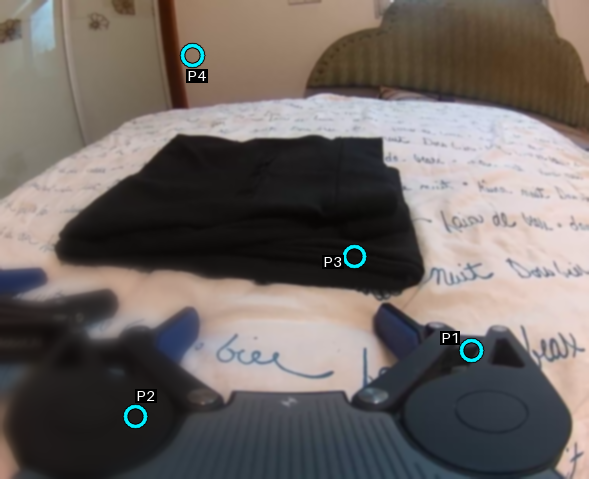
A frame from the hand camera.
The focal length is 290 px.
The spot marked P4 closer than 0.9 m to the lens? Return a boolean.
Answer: false
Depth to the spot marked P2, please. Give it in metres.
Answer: I'd say 0.044 m.
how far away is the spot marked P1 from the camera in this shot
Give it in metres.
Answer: 0.078 m, roughly.
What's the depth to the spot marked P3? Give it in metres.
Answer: Roughly 0.160 m from the viewpoint.
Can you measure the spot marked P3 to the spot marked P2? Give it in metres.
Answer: My estimate is 0.136 m.
